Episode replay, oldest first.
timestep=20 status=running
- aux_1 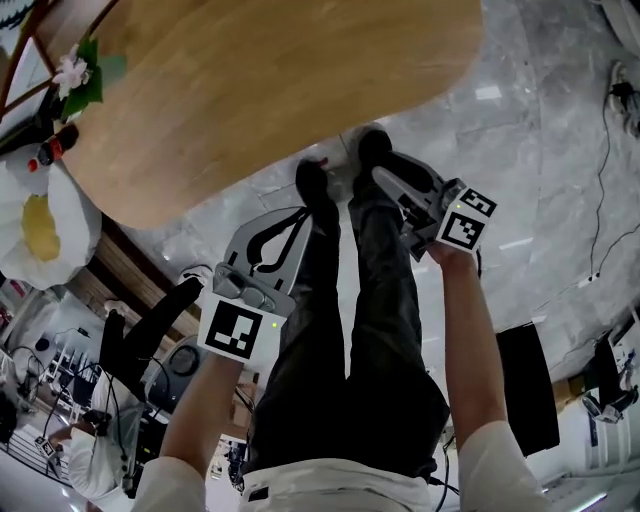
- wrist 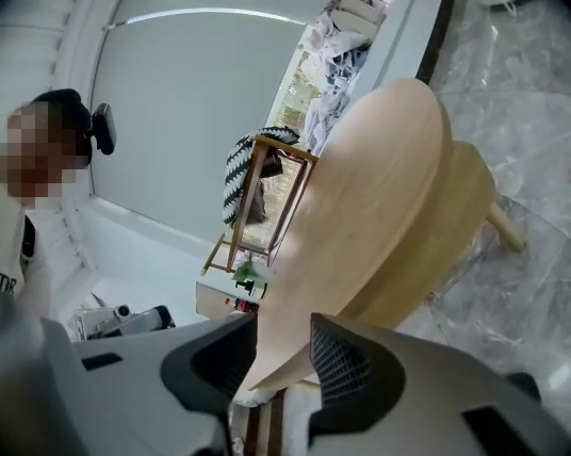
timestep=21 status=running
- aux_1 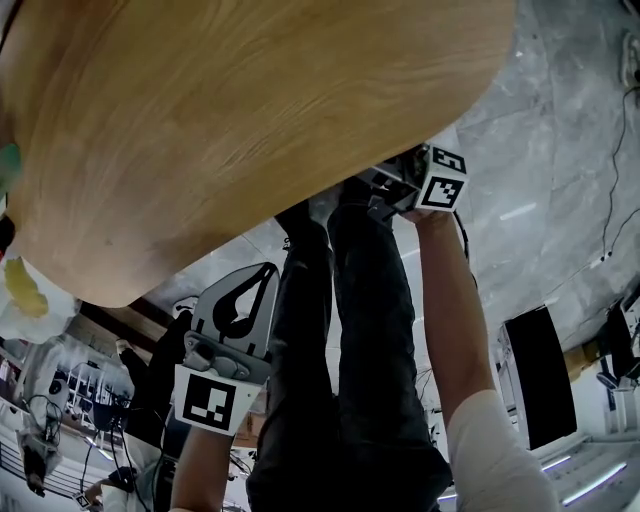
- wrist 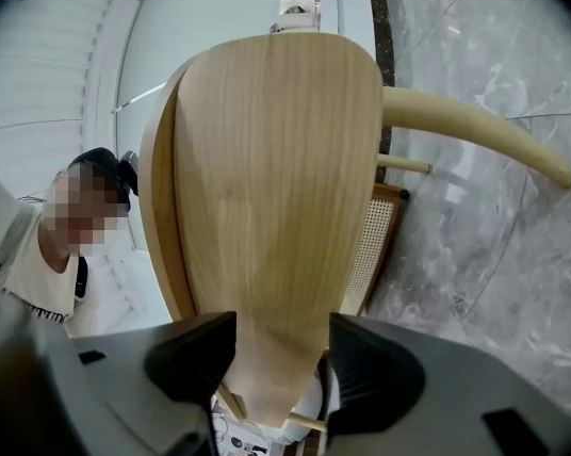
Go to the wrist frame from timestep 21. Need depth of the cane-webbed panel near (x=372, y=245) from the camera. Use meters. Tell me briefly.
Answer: 0.59 metres or so.
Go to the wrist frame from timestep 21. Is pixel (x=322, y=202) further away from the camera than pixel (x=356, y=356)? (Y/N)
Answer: Y.
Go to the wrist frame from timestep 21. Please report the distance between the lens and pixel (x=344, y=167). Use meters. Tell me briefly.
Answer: Looks like 0.08 metres.
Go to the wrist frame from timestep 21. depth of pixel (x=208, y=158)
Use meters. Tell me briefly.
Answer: Around 0.10 metres.
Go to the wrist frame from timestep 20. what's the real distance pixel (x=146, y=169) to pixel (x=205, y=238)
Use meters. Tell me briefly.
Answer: Best guess: 0.80 metres.
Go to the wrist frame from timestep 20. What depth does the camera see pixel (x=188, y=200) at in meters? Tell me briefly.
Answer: Around 1.21 metres.
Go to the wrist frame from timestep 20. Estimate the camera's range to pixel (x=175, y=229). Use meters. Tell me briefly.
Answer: 1.35 metres from the camera.
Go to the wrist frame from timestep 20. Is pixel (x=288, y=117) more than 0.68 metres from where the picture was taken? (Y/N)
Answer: Y.
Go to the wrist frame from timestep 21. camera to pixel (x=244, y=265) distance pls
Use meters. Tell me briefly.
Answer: About 0.10 metres.
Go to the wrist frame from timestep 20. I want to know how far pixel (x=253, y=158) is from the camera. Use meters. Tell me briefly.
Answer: I'd estimate 0.56 metres.
